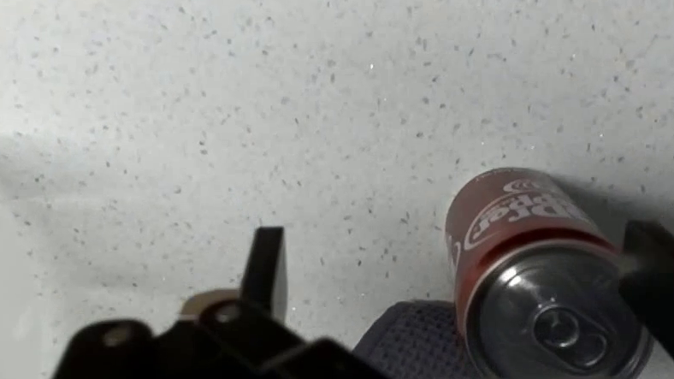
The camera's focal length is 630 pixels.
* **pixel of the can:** (x=519, y=222)
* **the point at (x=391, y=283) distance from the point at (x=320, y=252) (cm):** 3.8
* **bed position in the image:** not visible
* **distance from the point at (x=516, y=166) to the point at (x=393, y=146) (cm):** 5.8
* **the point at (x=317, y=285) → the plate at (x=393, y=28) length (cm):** plate not visible
